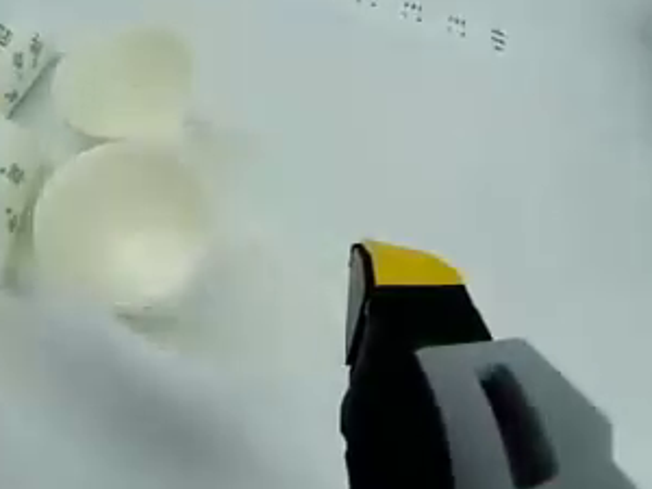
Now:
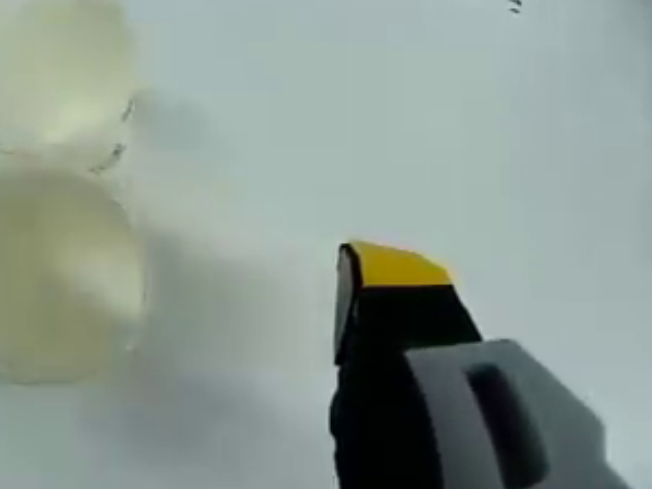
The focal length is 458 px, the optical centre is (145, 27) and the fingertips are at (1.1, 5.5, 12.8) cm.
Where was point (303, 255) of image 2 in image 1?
[329, 267]
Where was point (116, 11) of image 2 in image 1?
[176, 42]
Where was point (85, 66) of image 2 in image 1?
[158, 82]
